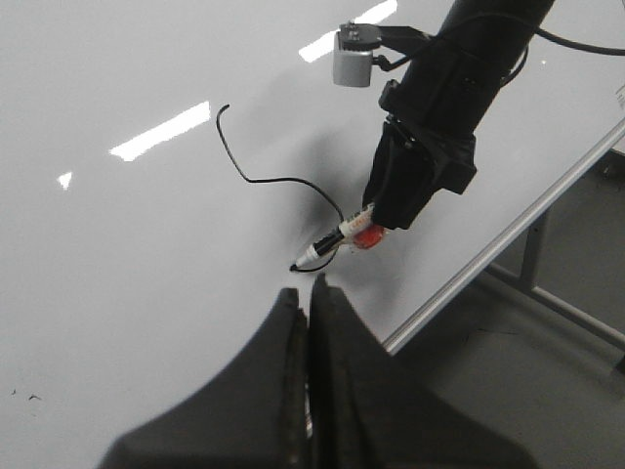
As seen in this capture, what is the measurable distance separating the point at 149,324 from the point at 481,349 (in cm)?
112.4

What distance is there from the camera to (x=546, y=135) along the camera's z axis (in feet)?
1.831

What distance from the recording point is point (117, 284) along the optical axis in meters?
0.349

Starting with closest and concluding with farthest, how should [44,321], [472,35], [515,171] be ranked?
[472,35], [44,321], [515,171]

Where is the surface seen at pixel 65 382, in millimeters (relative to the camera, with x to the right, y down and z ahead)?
(-170, 116, 332)

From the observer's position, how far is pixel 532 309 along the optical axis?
4.420ft

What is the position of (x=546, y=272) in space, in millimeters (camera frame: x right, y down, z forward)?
(681, 173, 1410)

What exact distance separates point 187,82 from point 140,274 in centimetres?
15.2

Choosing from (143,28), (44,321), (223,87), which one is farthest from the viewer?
(223,87)

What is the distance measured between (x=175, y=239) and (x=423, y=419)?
0.327 meters

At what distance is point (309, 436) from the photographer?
0.090 meters

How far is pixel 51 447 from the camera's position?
1.071 feet

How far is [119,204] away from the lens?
1.153ft

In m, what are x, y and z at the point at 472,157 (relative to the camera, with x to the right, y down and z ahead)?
(0.101, -0.035, 0.305)

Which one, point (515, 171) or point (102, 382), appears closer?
point (102, 382)

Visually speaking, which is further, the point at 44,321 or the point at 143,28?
the point at 143,28

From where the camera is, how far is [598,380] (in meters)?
1.170

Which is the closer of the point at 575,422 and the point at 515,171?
the point at 515,171

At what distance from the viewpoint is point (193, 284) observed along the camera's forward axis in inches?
14.74

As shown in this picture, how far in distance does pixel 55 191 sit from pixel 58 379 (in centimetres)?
12.8

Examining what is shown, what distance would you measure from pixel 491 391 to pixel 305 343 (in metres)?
1.239

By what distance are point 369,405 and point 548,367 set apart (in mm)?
1339

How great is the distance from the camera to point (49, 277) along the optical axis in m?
0.329
